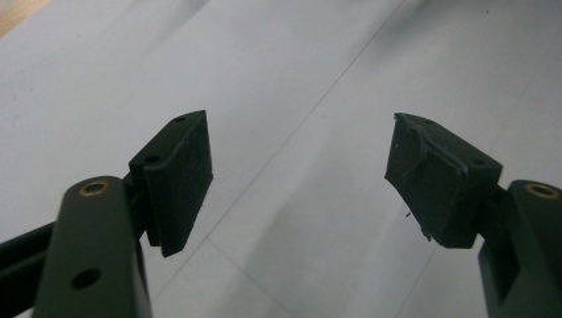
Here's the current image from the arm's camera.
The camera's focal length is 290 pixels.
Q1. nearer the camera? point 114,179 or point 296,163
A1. point 114,179

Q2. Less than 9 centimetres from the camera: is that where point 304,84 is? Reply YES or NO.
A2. NO

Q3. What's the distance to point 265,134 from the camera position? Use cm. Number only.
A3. 17.6

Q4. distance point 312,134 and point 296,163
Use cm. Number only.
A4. 2.0

